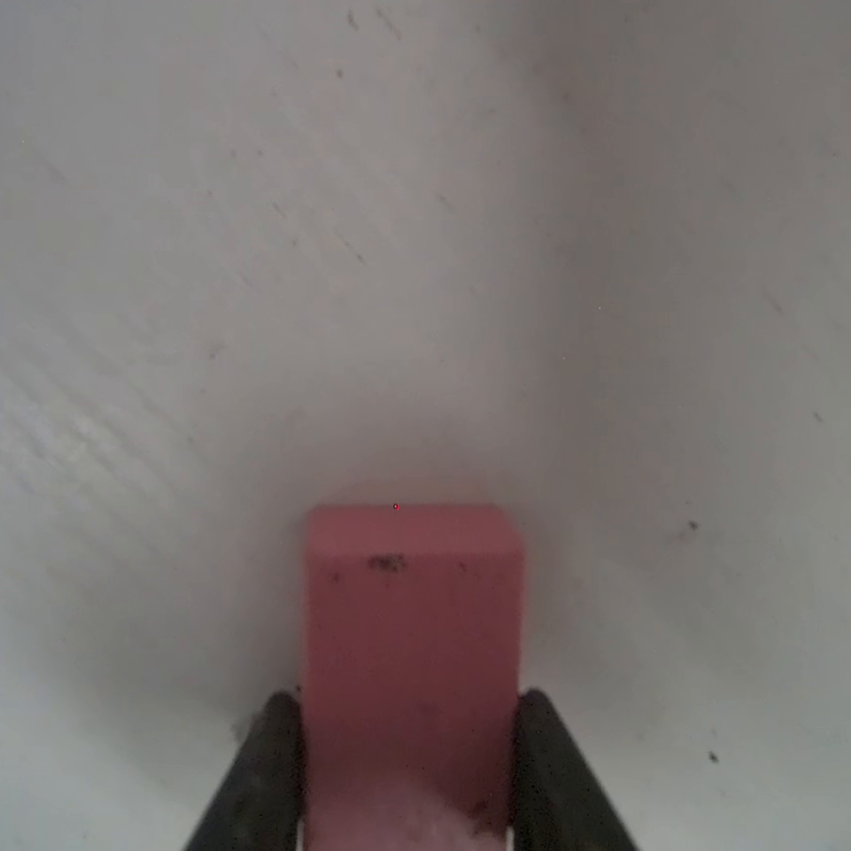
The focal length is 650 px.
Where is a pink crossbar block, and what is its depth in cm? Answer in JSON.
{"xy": [416, 574], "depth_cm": 7.9}
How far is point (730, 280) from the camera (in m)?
0.091
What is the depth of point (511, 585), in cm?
8.1
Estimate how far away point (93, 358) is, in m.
0.084
